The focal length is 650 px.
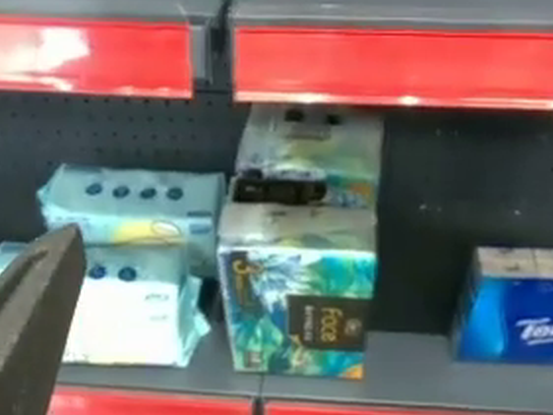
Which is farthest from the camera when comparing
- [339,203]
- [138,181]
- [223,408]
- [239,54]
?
[138,181]

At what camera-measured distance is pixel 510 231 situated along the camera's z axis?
0.81 metres

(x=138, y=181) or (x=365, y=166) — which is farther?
(x=138, y=181)

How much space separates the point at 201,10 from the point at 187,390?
40.4 centimetres

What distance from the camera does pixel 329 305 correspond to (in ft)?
1.87

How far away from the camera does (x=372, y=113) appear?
0.65m

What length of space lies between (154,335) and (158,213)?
0.452 ft

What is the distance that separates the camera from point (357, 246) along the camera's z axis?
0.53 metres

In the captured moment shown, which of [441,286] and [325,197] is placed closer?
[325,197]

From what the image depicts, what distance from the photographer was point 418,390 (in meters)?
0.64

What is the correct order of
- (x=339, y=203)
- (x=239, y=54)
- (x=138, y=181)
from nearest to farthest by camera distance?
1. (x=239, y=54)
2. (x=339, y=203)
3. (x=138, y=181)

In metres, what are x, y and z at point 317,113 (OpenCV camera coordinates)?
(0.042, -0.091, 0.646)

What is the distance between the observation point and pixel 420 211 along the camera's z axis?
80.0 cm

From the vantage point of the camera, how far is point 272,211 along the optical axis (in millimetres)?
552

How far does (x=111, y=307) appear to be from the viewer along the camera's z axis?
0.61 meters

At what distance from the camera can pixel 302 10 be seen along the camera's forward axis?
362 mm

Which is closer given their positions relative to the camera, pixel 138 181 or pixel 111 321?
pixel 111 321

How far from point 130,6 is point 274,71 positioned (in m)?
0.09

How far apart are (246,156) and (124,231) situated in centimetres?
18.1

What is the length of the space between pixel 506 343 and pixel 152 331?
354 millimetres

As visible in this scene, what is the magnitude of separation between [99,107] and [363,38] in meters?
0.47

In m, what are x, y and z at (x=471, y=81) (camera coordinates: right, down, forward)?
(0.108, -0.069, 0.361)

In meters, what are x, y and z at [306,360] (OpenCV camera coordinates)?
(0.030, 0.155, 0.631)
